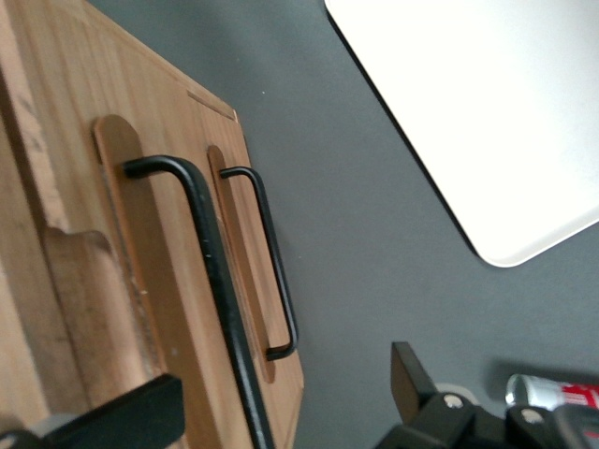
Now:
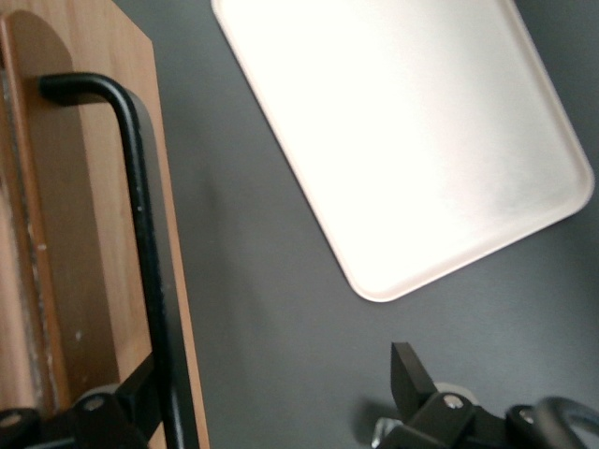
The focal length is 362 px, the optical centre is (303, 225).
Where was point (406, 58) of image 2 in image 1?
[519, 28]
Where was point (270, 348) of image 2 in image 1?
[401, 319]
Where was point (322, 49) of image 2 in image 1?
[433, 30]
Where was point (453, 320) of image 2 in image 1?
[579, 278]
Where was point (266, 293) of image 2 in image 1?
[394, 268]
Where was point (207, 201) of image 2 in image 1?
[332, 189]
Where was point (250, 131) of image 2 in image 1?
[368, 118]
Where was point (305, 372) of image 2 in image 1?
[436, 338]
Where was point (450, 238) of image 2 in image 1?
[573, 199]
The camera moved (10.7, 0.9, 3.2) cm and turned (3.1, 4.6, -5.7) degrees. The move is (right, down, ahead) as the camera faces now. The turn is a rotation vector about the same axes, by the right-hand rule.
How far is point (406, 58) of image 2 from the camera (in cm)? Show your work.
Match in image 1: (519, 28)
Lens distortion: small
Without the rotation = (519, 28) rotated by (-3.1, -4.6, 5.7) degrees = (493, 80)
Disparity in x = 493 − 406 = 87 px
Pixels from centre = 493 − 303 = 190 px
Depth = (focal length × move right − pixels from centre × move ahead) ÷ disparity = (362 × 10.7 − 190 × 3.2) ÷ 87 = (3873.4 − 608) ÷ 87 = 3265.4 ÷ 87 = 37.5 cm
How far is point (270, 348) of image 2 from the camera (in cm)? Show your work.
Match in image 1: (401, 319)
Lens distortion: small
Without the rotation = (401, 319) rotated by (-3.1, -4.6, 5.7) degrees = (361, 346)
Disparity in x = 361 − 270 = 91 px
Pixels from centre = 361 − 303 = 58 px
Depth = (focal length × move right − pixels from centre × move ahead) ÷ disparity = (362 × 10.7 − 58 × 3.2) ÷ 91 = (3873.4 − 185.6) ÷ 91 = 3687.8 ÷ 91 = 40.5 cm
